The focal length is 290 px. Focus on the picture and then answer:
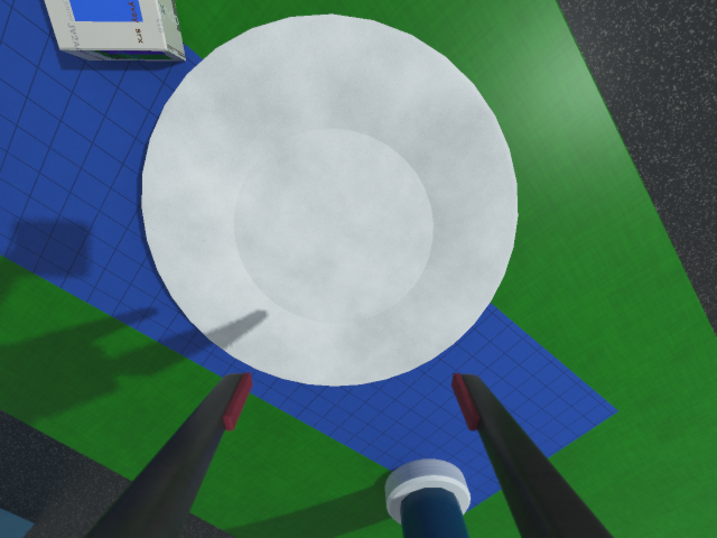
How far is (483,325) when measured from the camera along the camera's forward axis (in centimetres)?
24.7

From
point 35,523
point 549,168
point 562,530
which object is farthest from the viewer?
point 35,523

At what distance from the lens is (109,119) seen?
0.184 meters

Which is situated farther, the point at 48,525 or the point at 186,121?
the point at 48,525

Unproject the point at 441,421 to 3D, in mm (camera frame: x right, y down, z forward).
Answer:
(84, 153, 288)

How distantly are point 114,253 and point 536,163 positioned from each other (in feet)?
1.028

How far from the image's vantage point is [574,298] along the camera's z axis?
24.0 centimetres

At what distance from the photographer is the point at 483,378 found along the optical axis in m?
0.269

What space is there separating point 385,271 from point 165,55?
0.189 m

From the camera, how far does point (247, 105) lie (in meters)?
0.173

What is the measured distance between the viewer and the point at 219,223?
0.667ft

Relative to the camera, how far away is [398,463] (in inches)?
12.20

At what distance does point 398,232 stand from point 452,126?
0.076 m

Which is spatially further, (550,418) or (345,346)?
(550,418)

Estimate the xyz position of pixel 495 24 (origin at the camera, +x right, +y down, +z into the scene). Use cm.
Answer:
(8.1, -14.5, 17.0)

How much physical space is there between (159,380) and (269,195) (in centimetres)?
20.3

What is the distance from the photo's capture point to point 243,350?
232mm
